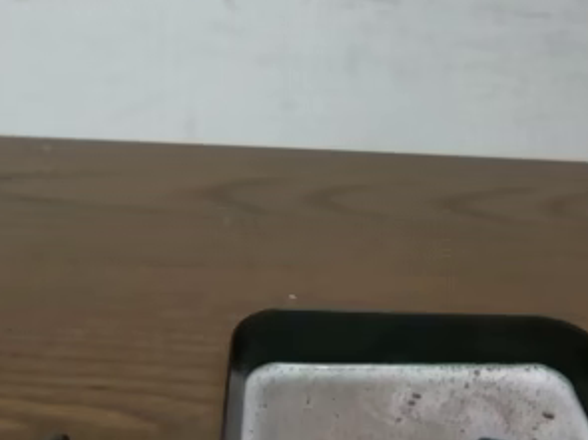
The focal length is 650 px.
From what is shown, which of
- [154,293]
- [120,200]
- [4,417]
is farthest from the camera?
[120,200]

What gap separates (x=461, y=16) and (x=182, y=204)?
11.43 inches

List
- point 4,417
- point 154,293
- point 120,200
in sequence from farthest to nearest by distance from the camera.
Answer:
point 120,200 > point 154,293 > point 4,417

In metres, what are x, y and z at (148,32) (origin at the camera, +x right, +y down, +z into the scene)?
(-0.121, -0.157, 0.558)

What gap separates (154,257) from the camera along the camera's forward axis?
43.9cm

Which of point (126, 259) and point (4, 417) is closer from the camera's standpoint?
point (4, 417)

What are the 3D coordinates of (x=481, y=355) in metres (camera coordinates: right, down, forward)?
(0.099, 0.072, 0.334)

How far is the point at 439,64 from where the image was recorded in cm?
58.1

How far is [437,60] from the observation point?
580 mm

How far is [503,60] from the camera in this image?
58.3cm

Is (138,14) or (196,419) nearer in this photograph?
(196,419)

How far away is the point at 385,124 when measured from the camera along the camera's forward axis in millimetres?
605

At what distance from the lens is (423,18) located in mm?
562

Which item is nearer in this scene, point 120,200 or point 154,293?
point 154,293

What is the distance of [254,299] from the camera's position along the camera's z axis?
404mm

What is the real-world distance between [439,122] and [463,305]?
0.812 feet

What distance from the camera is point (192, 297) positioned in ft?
1.32

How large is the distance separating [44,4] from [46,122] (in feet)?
0.33

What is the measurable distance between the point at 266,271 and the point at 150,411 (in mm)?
139

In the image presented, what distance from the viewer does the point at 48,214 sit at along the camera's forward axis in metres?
0.48

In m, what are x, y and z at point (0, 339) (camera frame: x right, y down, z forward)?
(-0.158, 0.065, 0.359)

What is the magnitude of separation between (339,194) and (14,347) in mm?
279

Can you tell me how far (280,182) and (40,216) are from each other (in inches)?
7.40
